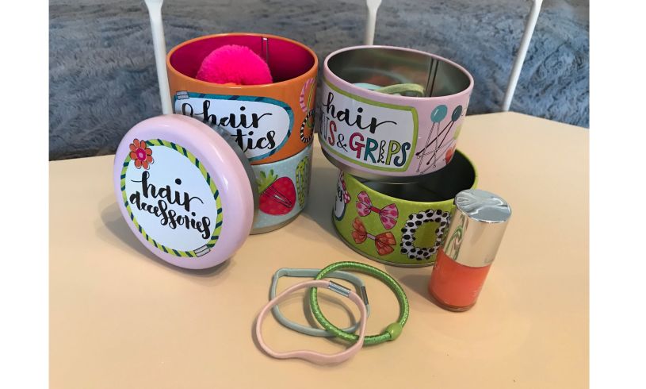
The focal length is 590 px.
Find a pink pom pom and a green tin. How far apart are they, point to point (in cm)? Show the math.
Pink pom pom: at (234, 67), depth: about 34.7 cm
Green tin: at (400, 213), depth: about 33.9 cm
Gap across the image: about 13.0 cm
Depth gap = 34.7 - 33.9 = 0.8 cm
Straight-line distance = sqrt(gap across the image^2 + depth gap^2) = sqrt(13.0^2 + 0.8^2) = 13.0 cm
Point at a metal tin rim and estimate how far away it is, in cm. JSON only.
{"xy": [391, 96], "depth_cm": 32.3}
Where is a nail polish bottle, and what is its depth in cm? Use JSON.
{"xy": [468, 249], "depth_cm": 30.4}
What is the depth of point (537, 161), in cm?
47.9
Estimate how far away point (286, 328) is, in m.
0.315
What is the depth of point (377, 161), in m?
0.344
